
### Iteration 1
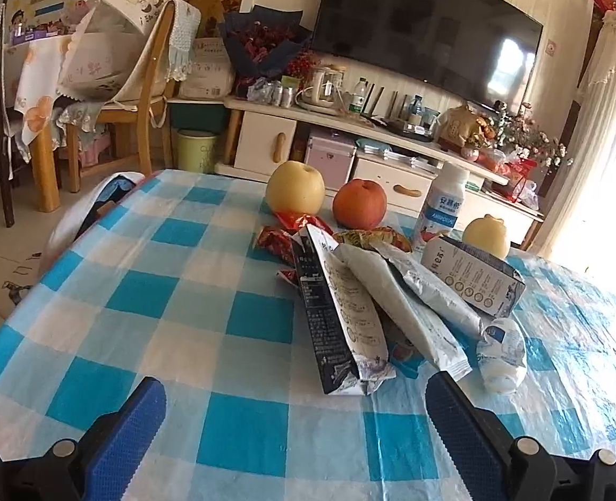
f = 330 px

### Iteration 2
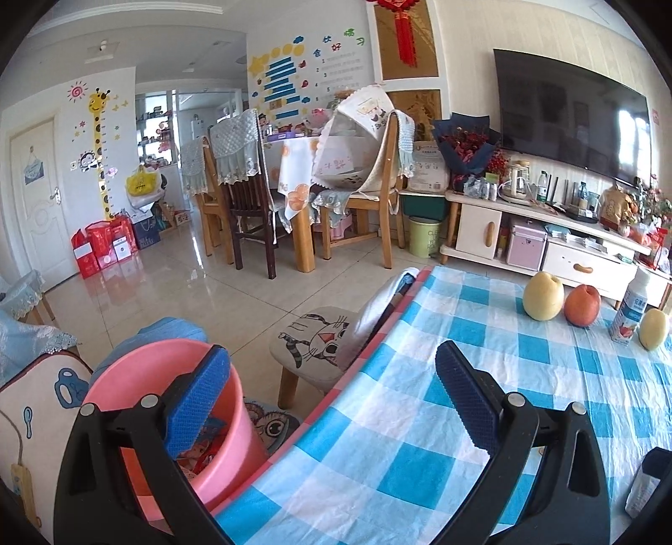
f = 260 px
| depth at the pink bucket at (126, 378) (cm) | 23 |
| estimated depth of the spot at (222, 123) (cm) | 110 |
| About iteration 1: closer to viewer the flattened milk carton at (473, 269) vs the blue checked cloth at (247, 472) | blue checked cloth |
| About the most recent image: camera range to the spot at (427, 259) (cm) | 157 |
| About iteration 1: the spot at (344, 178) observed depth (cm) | 148 |
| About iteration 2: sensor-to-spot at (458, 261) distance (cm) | 146 |
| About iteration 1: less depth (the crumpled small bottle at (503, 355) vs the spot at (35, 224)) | crumpled small bottle at (503, 355) |
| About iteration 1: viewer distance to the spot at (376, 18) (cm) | 132 |
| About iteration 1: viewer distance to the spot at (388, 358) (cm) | 23 |
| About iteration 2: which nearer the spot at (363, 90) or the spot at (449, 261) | spot at (363, 90) |
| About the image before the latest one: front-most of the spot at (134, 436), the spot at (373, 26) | spot at (134, 436) |
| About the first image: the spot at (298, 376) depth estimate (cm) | 23 |
